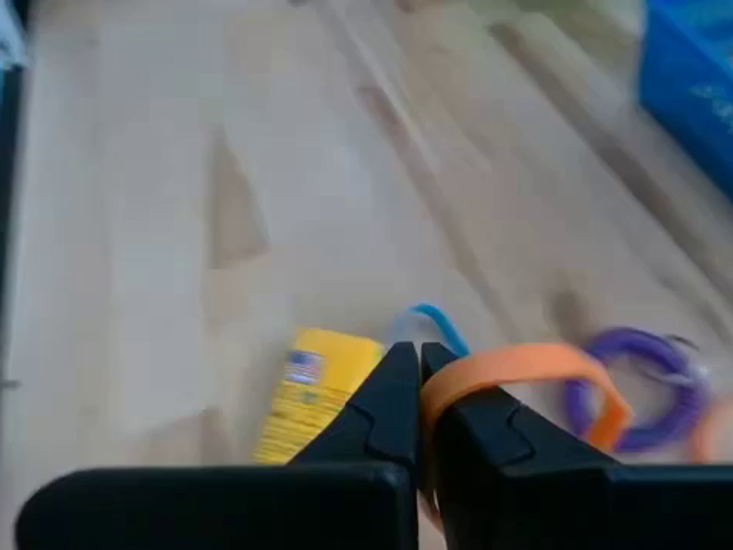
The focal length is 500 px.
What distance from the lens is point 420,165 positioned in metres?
0.274

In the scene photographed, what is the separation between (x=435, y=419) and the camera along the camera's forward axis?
83 mm

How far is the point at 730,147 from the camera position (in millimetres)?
224

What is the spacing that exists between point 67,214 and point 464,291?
22.4 centimetres

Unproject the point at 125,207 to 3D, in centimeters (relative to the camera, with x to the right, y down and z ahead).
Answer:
(-13.5, -3.8, 28.1)

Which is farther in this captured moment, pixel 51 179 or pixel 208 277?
pixel 51 179

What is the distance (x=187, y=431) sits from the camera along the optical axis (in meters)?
0.205

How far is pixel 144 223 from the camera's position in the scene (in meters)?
0.272

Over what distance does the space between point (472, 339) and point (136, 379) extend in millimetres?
149

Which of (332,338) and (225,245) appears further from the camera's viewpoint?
(225,245)

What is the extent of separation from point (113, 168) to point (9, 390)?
137 millimetres

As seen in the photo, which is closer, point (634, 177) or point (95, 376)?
point (95, 376)

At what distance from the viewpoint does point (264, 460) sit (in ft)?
0.600

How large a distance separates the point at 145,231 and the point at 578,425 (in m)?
0.230

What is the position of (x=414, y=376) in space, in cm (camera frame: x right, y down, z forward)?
(0.8, 1.7, 8.5)

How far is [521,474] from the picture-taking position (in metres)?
0.054

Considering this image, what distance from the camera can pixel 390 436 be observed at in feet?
0.211
